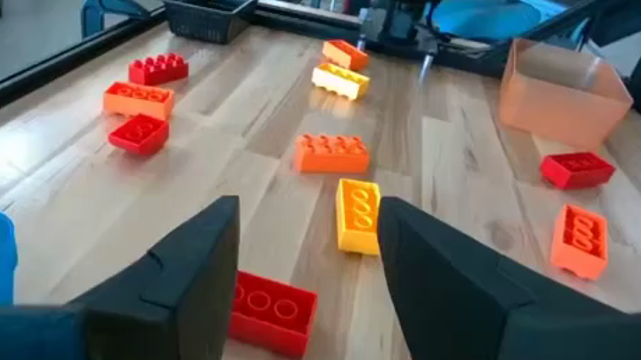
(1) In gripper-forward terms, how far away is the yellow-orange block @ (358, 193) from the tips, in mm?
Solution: 230 mm
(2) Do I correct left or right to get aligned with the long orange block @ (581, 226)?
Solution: right
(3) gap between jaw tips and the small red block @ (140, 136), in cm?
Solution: 31.1 cm
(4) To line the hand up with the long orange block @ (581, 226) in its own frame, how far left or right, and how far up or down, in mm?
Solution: right 238 mm, down 134 mm
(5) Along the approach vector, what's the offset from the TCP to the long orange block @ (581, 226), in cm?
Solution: 22.3 cm
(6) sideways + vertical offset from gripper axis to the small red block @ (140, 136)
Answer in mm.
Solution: left 128 mm, down 75 mm
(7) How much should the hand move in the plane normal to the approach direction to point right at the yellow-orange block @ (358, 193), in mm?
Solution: right 55 mm, down 108 mm
